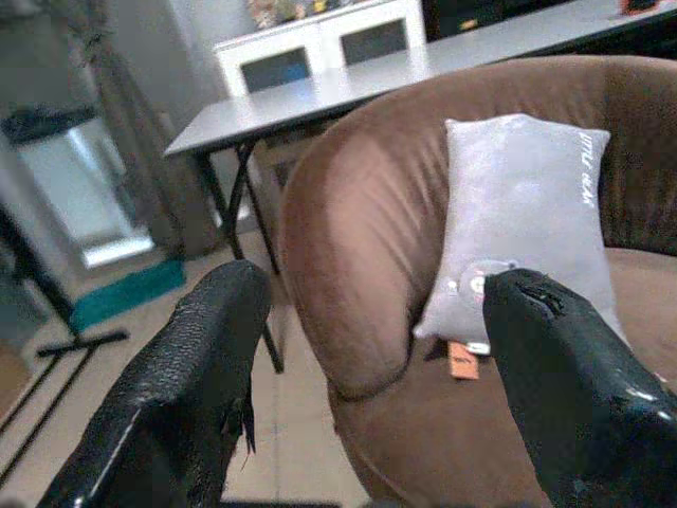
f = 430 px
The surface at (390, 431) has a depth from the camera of 61.5 centimetres.
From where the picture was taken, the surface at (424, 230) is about 79.1 centimetres away.
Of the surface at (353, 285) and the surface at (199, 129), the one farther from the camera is the surface at (199, 129).
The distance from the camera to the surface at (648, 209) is 78.6 centimetres.
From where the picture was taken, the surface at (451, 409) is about 60.3 centimetres away.
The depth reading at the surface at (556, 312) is 7.5 centimetres.
